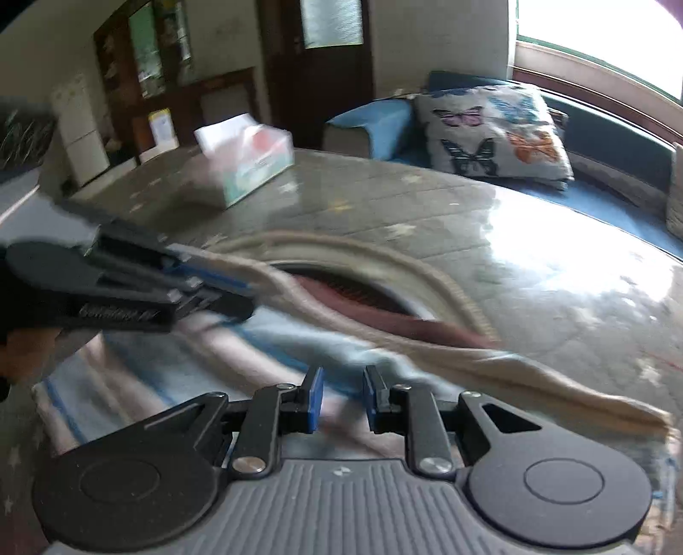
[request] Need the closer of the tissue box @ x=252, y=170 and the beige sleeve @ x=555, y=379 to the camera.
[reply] The beige sleeve
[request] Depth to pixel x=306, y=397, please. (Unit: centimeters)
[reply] ~9.6 cm
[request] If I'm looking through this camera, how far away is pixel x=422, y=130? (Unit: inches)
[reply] ~48.3 in
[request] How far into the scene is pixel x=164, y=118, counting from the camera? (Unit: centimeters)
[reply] ~305.0 cm
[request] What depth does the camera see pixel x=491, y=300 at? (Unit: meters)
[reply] ~0.214 m
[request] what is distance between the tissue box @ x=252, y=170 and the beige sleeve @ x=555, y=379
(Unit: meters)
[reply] ~0.362 m
